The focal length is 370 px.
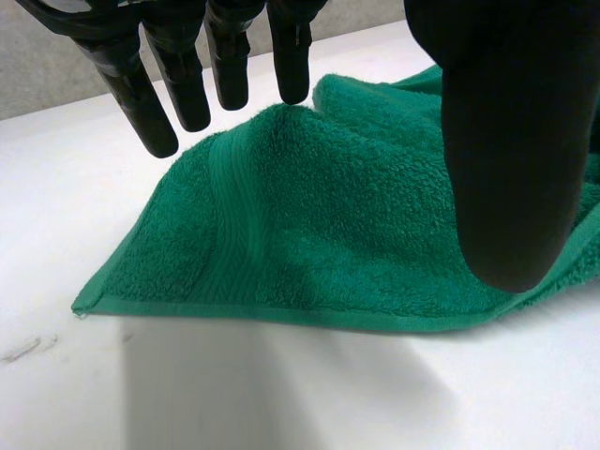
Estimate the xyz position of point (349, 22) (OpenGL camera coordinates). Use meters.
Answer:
(0.101, 0.430, -0.765)

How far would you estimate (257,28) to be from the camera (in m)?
0.692

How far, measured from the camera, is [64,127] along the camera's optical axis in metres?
0.508

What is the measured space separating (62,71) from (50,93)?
0.135ft

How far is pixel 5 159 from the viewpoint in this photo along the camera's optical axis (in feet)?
1.441

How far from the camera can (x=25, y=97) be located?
1.930ft

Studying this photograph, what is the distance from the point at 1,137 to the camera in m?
0.510

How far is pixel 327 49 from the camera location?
2.255 ft

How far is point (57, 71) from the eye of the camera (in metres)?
0.591

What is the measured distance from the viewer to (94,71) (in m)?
0.612

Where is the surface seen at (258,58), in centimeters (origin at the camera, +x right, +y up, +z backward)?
(-8.1, 32.1, -69.3)

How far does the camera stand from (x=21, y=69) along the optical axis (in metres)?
0.570

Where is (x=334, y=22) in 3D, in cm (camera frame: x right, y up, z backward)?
(6.8, 42.2, -75.1)
